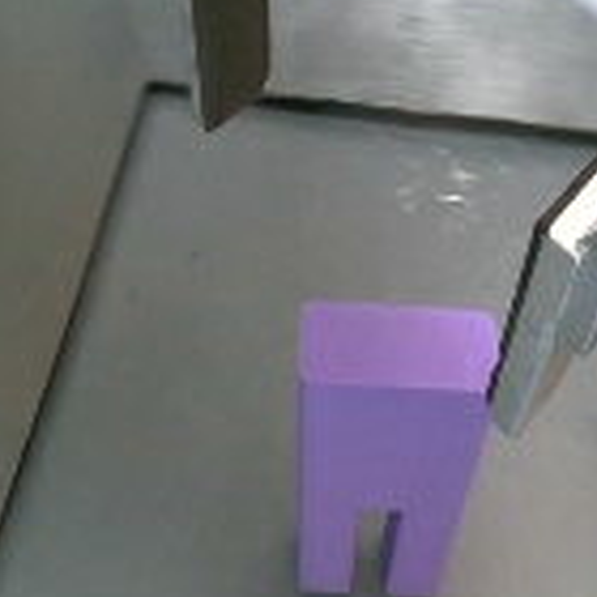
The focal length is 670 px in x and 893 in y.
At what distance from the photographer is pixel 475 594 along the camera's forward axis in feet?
0.800

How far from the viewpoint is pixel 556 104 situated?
0.364 meters

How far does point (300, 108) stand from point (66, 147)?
131 millimetres

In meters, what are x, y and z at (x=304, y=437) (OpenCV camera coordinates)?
(0.002, 0.029, 0.186)

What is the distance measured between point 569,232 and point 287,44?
29.3 cm

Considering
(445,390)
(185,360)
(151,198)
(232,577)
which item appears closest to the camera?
(445,390)

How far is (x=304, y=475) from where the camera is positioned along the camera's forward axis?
7.77 inches

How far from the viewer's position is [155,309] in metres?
0.313

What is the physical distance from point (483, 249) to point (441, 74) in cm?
8.3

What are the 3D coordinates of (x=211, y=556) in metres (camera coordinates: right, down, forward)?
(-0.033, 0.074, 0.252)

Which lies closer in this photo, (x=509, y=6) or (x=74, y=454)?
(x=74, y=454)

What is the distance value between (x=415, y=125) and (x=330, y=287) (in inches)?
4.11

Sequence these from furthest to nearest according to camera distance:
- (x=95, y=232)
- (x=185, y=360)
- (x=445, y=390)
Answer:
(x=95, y=232), (x=185, y=360), (x=445, y=390)

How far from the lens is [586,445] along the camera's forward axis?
0.276 m

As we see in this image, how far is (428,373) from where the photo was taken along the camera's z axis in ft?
0.563

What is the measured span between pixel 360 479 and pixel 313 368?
3.9 cm

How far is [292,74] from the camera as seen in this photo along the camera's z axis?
0.379 meters

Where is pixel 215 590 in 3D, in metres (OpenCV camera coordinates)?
(-0.031, 0.082, 0.245)

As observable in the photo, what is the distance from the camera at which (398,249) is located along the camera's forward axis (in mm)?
333

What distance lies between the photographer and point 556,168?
0.364 metres

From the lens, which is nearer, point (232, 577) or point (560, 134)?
point (232, 577)

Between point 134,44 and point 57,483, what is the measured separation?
201 mm
